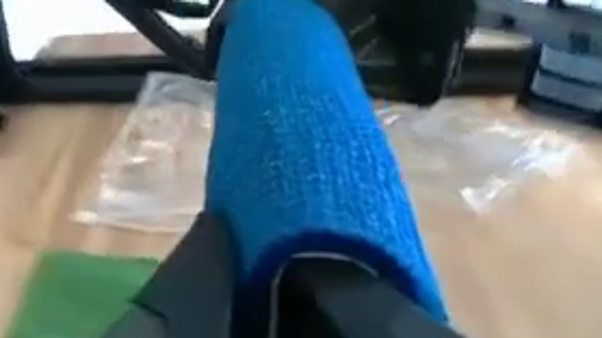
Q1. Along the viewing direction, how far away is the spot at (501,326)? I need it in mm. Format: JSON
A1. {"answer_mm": 455}

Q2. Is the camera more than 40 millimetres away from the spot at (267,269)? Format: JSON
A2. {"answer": true}

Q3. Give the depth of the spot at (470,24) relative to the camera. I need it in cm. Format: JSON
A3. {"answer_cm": 21.5}

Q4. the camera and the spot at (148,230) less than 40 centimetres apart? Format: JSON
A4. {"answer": false}

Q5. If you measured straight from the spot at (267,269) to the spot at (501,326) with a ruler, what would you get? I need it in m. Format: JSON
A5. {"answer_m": 0.393}

